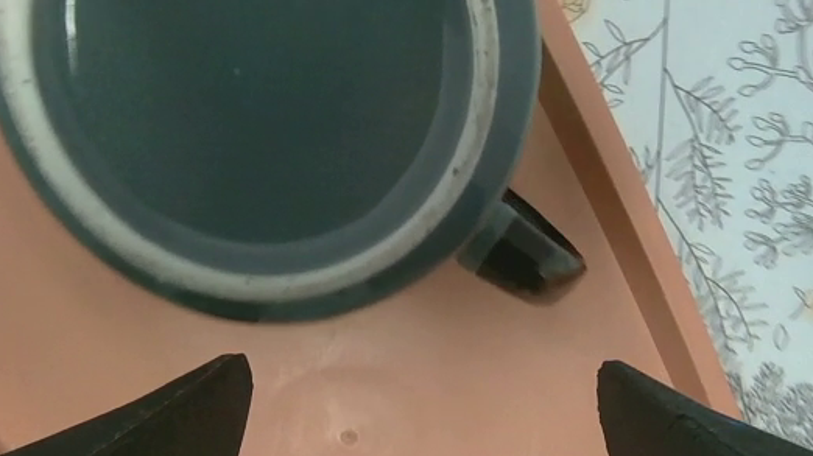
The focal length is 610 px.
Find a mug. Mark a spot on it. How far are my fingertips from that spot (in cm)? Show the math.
Where the fingertips would meet: pixel (421, 375), depth ≈ 14.9 cm
Mug: pixel (274, 117), depth ≈ 9.0 cm
Forward = object depth - fingertip depth = 9.0 - 14.9 = -5.9 cm
Right of the fingertips ≈ -2.1 cm
Down from the fingertips ≈ -4.5 cm
Straight-line distance = √(forward² + right² + down²) = √((-5.9)² + (-2.1)² + (-4.5)²) = 7.7 cm
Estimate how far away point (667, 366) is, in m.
0.20
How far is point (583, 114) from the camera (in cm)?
16.3
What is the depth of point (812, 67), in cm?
18.9
